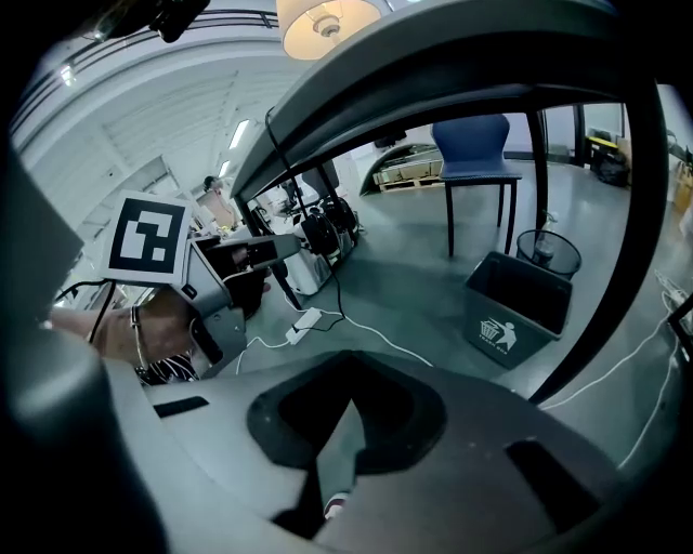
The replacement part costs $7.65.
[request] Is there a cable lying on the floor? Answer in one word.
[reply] Yes
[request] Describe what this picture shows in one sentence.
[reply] A fisheye view from a gripper shows the underside of a table, a blue chair, waste bins and white cables on a grey-green floor, with an arm and a black-and-white marker on the left.
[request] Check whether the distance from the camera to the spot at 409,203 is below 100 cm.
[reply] No
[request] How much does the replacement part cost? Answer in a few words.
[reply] $7.65
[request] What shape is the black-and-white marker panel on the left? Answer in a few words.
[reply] Roughly square
